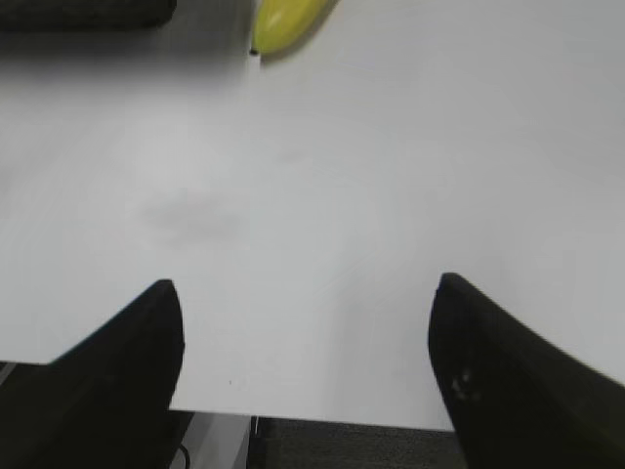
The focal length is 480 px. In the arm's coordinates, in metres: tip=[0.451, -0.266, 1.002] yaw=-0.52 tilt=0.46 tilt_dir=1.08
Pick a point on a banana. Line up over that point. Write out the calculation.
Banana: at (283, 20)
Spot straight below the gripper: (308, 264)
Gap right in the picture: about -0.016 m
Gap up in the picture: about 0.158 m
Picture right, in the arm's axes = (cos(yaw), sin(yaw)) = (cos(-0.52), sin(-0.52)) = (0.868, -0.497)
Picture up, in the arm's axes = (-sin(yaw), cos(yaw)) = (0.497, 0.868)
Move = gap right * picture right + gap up * picture up = -0.016 * (0.868, -0.497) + 0.158 * (0.497, 0.868) = (0.065, 0.145) m
Target = tip + move = (0.451, -0.266) + (0.065, 0.145) = (0.516, -0.121) m
Length of the move = sqrt(0.065^2 + 0.145^2) = 0.159 m
Lined up before the move (within 0.02 m)? 0.159 >= 0.02, so no
